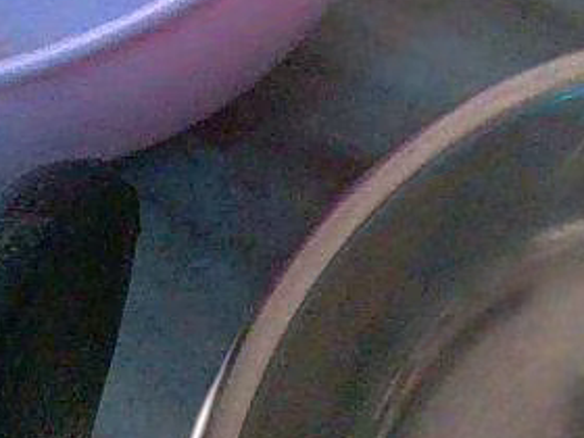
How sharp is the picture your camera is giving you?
It's blurry and grainy, with little fine detail.
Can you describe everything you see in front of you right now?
I'm looking closely at part of a round, shiny, metallic-looking dish with a pale rim, which fills the right side of my view. At the upper left is the curved edge of something pinkish-purple, and below it at the left is a dark, nearly black shape. The surface between them is a dull grey-blue.
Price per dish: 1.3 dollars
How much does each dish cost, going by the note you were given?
1.3 dollars
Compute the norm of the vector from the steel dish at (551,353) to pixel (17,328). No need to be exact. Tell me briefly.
Estimated: 82 millimetres.
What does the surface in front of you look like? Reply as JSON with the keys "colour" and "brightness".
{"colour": "grey-blue", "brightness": "dark"}
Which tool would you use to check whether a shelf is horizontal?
A spirit level
